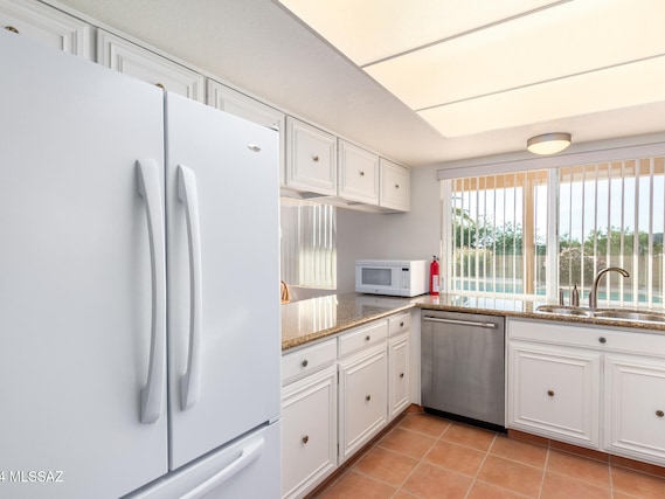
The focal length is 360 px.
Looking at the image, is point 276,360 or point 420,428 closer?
point 276,360

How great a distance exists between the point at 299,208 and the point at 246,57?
237cm

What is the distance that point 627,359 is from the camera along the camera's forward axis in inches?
84.9

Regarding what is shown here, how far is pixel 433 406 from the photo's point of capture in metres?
2.84

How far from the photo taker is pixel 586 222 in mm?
2825

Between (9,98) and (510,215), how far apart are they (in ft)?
10.7

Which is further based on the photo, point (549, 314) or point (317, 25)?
point (549, 314)

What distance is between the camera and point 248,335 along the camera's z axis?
3.81 feet

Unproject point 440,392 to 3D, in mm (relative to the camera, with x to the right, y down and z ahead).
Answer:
(831, 1101, 2805)

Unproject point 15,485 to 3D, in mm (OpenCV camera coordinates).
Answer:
(-598, 446, 696)

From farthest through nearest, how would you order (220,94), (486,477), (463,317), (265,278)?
(463,317) → (486,477) → (220,94) → (265,278)

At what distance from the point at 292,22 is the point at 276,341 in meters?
1.17

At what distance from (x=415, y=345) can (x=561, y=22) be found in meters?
2.25

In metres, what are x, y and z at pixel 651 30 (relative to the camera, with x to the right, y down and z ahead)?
(1.26, -0.87, 1.43)

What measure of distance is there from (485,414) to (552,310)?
91cm

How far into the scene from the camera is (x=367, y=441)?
2316mm

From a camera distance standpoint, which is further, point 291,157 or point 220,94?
point 291,157

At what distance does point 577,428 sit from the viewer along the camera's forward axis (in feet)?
7.57

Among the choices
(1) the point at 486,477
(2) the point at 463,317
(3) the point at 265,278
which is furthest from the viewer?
(2) the point at 463,317

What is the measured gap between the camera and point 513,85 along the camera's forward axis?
1876 millimetres

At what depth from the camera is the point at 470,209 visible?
3361mm

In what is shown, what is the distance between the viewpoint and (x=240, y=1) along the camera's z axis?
125 centimetres

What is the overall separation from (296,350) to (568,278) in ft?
7.91
